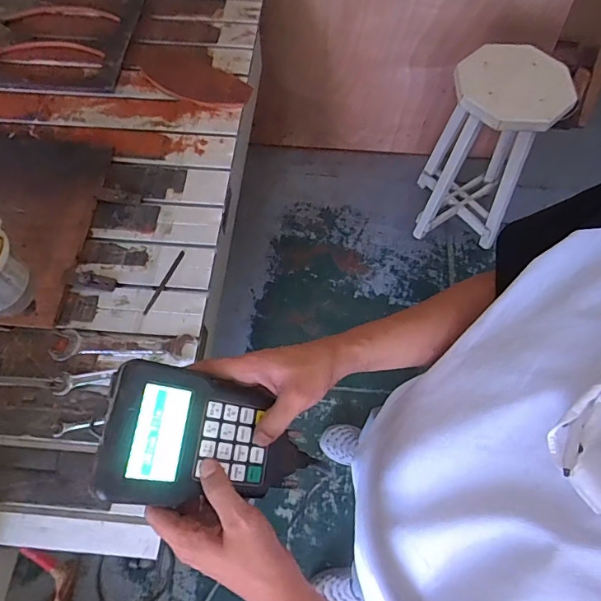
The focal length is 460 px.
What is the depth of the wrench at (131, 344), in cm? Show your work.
Edge pixels: (53, 343), (194, 343)
Physical span parallel to the image plane ≈ 25.3 cm
Span in the image = 194 − 53 = 141 px
Depth = focal length × physical span ÷ span in the image = 460 × 25.3 ÷ 141 = 82.5 cm
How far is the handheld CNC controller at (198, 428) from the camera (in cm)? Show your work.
Edge pixels: (99, 444), (288, 443)
Physical span parallel to the image plane ≈ 16.2 cm
Span in the image = √((288 − 99)² + (444 − 443)²) = 189 px
Depth = focal length × physical span ÷ span in the image = 460 × 16.2 ÷ 189 = 39.4 cm
